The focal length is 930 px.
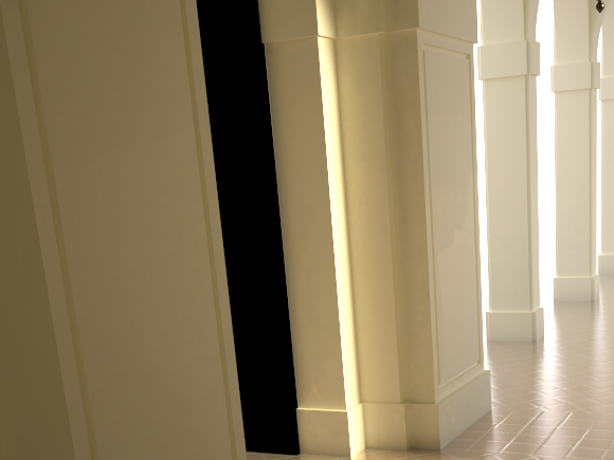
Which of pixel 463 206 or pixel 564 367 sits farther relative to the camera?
pixel 564 367

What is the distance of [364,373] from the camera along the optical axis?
846 cm

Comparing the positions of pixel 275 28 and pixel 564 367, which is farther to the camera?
pixel 564 367

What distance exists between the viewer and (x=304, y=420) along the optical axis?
27.6ft

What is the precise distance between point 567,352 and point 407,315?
4641 millimetres

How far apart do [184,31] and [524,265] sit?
28.5ft

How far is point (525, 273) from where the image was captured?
1306 cm

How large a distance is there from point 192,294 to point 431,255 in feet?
11.6

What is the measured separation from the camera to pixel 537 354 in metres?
12.1

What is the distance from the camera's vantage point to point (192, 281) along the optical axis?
5.17 metres

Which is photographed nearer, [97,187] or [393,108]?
[97,187]

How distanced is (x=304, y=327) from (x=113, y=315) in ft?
12.8

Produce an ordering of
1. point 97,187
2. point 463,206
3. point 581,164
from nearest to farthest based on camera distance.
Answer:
point 97,187 < point 463,206 < point 581,164

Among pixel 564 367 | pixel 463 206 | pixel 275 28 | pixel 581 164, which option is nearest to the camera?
pixel 275 28

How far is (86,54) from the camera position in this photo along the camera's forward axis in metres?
4.59

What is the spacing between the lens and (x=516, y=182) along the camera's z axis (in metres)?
13.0

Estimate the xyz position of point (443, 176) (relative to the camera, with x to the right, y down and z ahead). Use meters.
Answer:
(1.21, -0.47, 8.53)

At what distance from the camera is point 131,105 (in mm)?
4845

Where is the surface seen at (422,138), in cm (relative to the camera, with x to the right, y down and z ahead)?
(98, -75, 813)

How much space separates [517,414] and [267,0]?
4504mm

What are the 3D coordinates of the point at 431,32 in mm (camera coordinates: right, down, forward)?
(1060, -1625, 8356)

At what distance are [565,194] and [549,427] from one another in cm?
858

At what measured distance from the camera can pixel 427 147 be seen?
8.27 metres
